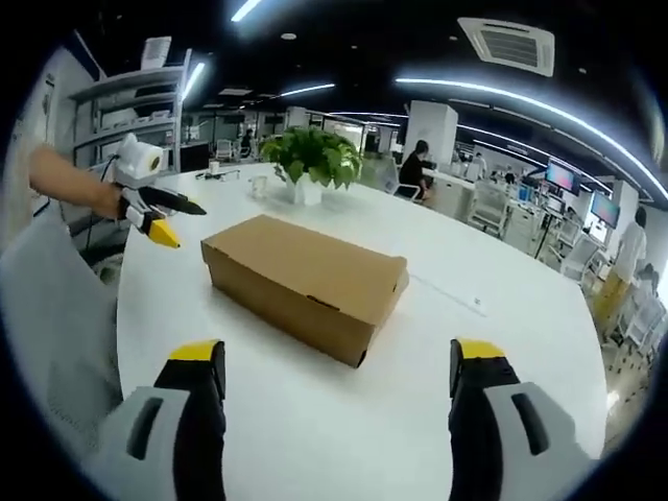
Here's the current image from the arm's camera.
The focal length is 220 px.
Which is farther away in this picture, the point at (337, 356) or the point at (313, 171)?
A: the point at (313, 171)
B: the point at (337, 356)
=> A
Looking from the camera, how much further away is the point at (224, 117) than the point at (312, 222)?
A: 2566 mm
B: 4556 mm
=> B
closer to camera: the point at (496, 102) or the point at (255, 351)?
A: the point at (496, 102)
B: the point at (255, 351)
=> B
Along the viewing direction, how far away is the point at (173, 118)?
A: 2669 mm
B: 1417 mm
C: 399 mm
D: 752 mm
=> B
Calculate the distance from the point at (255, 351) to the point at (313, 171).
A: 571 mm
B: 353 mm
C: 1496 mm
D: 924 mm
=> A
